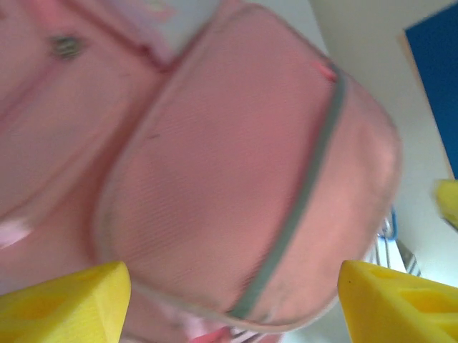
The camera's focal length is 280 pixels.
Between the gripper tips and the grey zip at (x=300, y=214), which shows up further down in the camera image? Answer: the gripper tips
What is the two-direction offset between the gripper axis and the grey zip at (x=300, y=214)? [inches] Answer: right 1.6 inches, then down 1.1 inches
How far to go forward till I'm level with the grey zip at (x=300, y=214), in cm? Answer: 7.2 centimeters
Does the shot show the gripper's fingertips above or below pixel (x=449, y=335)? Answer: above
